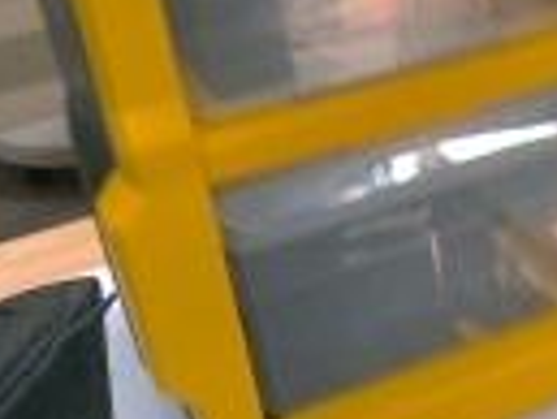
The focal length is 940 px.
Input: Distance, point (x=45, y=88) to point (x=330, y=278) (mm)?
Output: 1255
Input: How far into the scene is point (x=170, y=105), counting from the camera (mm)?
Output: 215
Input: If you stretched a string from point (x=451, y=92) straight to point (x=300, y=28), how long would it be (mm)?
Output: 44
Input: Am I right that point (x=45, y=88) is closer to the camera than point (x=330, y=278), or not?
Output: Nope.
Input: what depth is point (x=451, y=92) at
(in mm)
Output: 243
